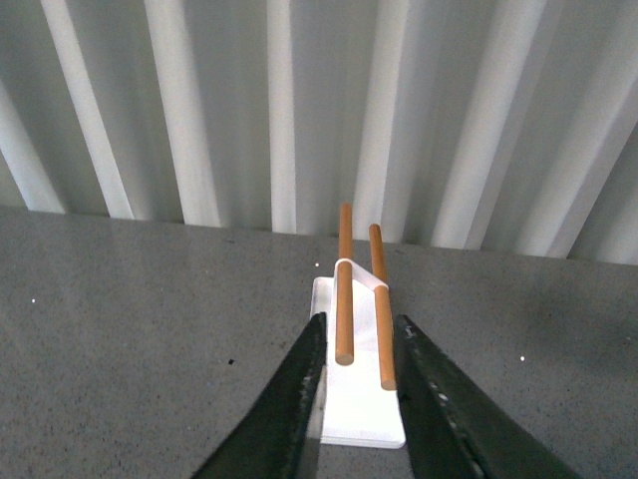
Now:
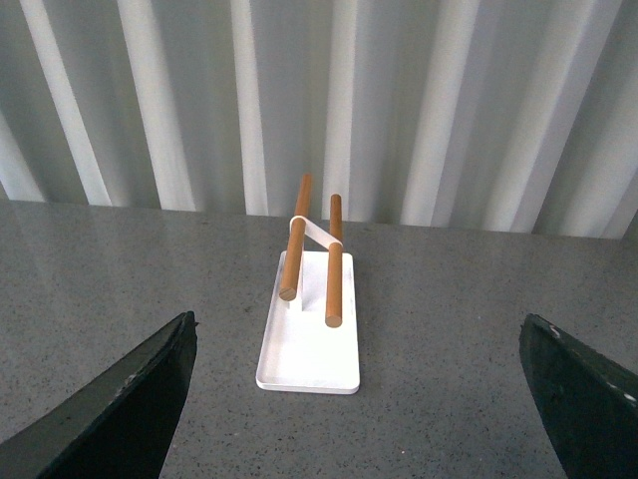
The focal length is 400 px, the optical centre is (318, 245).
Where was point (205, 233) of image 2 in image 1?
[232, 253]
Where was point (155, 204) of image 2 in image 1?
[177, 217]
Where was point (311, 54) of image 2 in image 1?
[350, 71]
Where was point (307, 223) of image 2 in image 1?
[353, 266]
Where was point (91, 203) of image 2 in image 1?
[112, 215]
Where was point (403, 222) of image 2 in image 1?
[435, 243]
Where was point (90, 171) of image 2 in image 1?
[113, 185]
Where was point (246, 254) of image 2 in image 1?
[277, 280]
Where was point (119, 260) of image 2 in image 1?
[145, 284]
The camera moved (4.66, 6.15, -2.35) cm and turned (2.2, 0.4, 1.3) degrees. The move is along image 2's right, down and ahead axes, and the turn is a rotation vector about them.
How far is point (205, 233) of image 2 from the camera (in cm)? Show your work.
Match in image 1: (232, 253)
Lens distortion: small
Corrected for the turn = (232, 253) rotated by (-2.2, -0.4, -1.3) degrees = (229, 270)
Shift in y = 270 - 233 = 37 px
Pixels from centre = 270 - 245 = 25 px
Depth = (focal length * move down - pixels from centre * move ahead) / shift = (400 * 6.15 - 25 * (-2.35)) / 37 = (2460 - (-58.75)) / 37 = 2518.75 / 37 = 68.1 cm
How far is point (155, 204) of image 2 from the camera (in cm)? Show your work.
Match in image 1: (177, 217)
Lens distortion: small
Corrected for the turn = (177, 217) rotated by (-2.2, -0.4, -1.3) degrees = (174, 236)
Shift in y = 236 - 204 = 32 px
Pixels from centre = 236 - 245 = -9 px
Depth = (focal length * move down - pixels from centre * move ahead) / shift = (400 * 6.15 - (-9) * (-2.35)) / 32 = (2460 - 21.15) / 32 = 2438.85 / 32 = 76.2 cm
